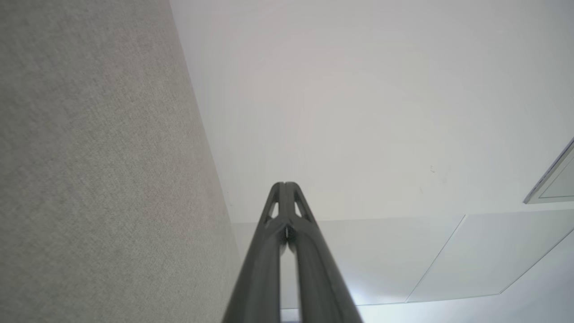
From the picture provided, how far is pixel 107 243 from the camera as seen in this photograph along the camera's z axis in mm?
162

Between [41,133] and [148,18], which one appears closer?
[41,133]

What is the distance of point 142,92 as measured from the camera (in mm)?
204

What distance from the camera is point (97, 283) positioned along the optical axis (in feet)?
0.503

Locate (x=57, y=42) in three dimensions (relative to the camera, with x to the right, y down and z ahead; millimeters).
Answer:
(-136, -67, 127)

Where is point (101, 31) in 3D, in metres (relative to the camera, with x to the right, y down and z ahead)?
(-0.135, -0.091, 0.160)

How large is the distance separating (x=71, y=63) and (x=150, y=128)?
0.084 meters

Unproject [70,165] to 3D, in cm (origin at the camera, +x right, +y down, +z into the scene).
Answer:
(-13.4, 0.8, 13.6)

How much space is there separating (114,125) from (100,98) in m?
0.022

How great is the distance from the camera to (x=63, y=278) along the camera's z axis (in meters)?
0.131

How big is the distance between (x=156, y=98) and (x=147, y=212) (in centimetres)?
11.4

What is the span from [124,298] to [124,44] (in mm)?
215

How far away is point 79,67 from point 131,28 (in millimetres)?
74

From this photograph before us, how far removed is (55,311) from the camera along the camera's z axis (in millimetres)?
125

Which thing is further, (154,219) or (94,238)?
(154,219)

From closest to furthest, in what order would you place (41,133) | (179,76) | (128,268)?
(41,133) → (128,268) → (179,76)

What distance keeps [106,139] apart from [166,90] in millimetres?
99

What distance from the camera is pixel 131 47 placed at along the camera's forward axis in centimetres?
19.1

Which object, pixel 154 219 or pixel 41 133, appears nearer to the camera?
pixel 41 133

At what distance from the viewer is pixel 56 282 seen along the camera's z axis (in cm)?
12.6

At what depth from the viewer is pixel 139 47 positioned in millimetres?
201

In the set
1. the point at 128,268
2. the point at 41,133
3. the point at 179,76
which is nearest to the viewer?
the point at 41,133

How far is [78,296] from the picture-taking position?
0.140m
